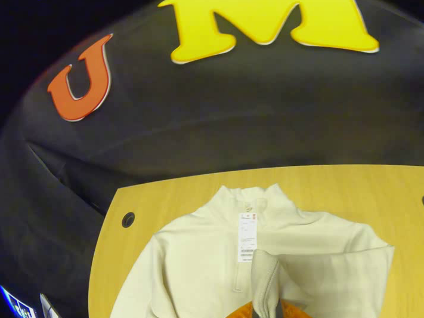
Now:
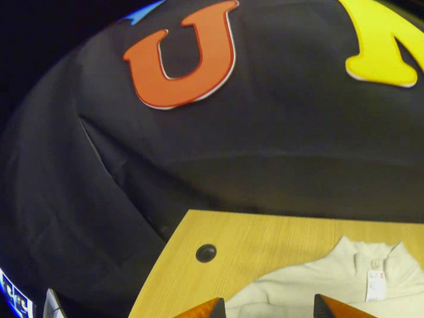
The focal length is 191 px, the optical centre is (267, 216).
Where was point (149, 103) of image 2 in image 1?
[68, 119]
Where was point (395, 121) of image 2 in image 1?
[232, 79]
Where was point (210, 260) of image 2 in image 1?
[131, 224]
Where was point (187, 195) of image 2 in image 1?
[117, 177]
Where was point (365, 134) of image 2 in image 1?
[210, 98]
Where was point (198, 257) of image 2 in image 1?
[123, 224]
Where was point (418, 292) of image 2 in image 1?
[295, 230]
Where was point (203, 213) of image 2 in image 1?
[126, 188]
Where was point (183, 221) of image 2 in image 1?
[114, 199]
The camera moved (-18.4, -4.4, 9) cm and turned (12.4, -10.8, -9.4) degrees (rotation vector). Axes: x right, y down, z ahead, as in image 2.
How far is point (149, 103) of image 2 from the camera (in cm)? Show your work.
Same point in image 1: (68, 119)
Lens distortion: too large to triangulate
Estimated depth: about 28.9 cm
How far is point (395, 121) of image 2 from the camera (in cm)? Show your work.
Same point in image 1: (232, 79)
Lens distortion: too large to triangulate
Estimated depth: about 23.2 cm
